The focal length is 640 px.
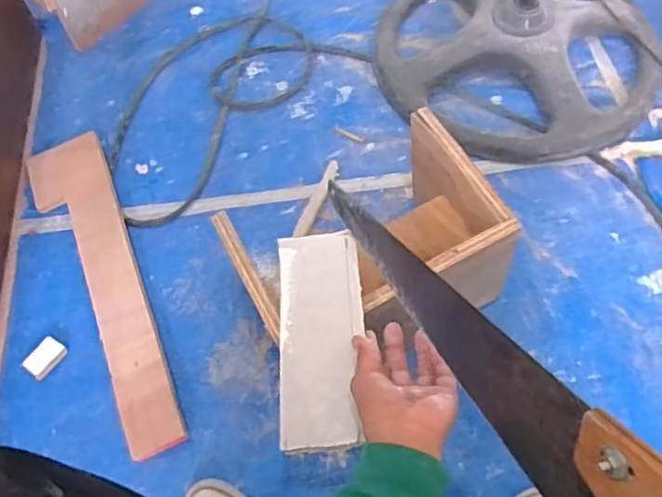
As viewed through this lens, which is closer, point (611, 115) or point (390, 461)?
point (390, 461)

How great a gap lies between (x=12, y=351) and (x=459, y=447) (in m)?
0.620

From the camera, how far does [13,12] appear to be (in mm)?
1073

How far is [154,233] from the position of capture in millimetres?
974

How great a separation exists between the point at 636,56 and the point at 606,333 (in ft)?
1.673

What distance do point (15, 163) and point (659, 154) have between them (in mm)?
1009

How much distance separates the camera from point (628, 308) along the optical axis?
893 millimetres

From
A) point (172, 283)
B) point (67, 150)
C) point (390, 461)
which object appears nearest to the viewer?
point (390, 461)

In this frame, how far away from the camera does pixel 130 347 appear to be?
0.872m

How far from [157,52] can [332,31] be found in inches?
12.60

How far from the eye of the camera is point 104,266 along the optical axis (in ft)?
3.096

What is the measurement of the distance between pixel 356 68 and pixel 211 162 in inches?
12.26

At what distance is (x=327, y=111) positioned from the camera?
1081 mm

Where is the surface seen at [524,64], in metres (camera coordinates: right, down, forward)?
(0.307, -0.291, 1.021)

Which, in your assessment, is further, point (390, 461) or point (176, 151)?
point (176, 151)

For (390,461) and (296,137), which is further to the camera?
(296,137)

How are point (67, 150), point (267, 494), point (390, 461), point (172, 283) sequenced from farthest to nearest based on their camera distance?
point (67, 150)
point (172, 283)
point (267, 494)
point (390, 461)

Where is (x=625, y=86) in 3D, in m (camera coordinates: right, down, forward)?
(0.489, -0.269, 1.070)

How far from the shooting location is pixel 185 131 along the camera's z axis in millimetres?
1088

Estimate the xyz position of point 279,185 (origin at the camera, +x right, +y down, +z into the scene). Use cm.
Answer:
(-8.2, -10.0, 102.2)

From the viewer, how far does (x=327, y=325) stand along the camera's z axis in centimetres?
67.2

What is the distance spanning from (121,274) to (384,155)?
43.7cm

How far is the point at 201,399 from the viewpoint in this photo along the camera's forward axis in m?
0.855
